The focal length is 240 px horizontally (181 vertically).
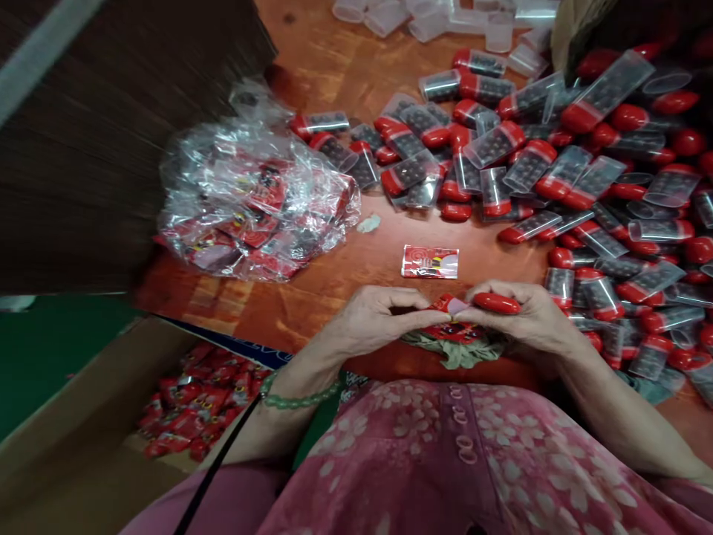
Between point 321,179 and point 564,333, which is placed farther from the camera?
point 321,179

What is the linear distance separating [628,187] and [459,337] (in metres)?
0.296

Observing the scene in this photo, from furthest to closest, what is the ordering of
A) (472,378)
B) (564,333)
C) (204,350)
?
(204,350)
(472,378)
(564,333)

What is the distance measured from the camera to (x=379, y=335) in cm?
19.0

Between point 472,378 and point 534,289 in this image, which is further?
point 472,378

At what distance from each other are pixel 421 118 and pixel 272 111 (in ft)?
0.561

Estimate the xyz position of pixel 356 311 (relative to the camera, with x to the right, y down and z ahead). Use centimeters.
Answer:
(0.1, 4.7, 20.2)

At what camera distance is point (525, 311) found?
0.170m

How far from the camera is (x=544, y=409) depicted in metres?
0.188

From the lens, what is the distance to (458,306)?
19.9 centimetres

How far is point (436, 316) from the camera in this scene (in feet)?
0.656

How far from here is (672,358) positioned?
198 mm

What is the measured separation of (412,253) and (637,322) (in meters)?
0.318

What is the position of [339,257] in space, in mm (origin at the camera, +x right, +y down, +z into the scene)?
(-19, -17, 318)

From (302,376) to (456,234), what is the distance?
0.253m

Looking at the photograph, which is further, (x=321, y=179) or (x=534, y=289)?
(x=321, y=179)

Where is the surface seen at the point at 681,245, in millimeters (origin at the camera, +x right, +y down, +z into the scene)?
(366, -34, 185)

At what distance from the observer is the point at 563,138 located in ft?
0.669

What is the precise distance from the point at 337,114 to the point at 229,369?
721 millimetres

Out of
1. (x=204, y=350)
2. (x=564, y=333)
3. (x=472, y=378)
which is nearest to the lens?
(x=564, y=333)

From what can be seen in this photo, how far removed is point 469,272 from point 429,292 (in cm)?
6.2

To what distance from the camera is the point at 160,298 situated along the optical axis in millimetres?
370

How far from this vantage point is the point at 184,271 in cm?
35.7
